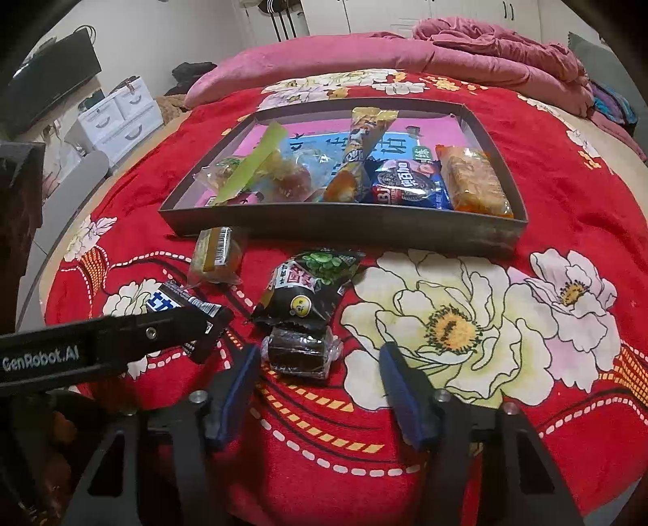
how far away is point (152, 416) from the camera in this shot
(Unit: centimeters) Format: JSON Answer: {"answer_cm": 6}
Can you tell how far point (164, 341) is from the camera? (Unit: centimeters) Format: JSON Answer: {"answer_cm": 10}
Would you say point (413, 119) or point (204, 277) is farther from the camera? Format: JSON Answer: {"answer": "point (413, 119)"}
Is point (218, 175) or point (302, 483) the nearer one? Format: JSON Answer: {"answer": "point (302, 483)"}
How far away does point (169, 418) sit from the point where this was shot? (Unit: centimeters) Format: JSON Answer: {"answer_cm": 6}
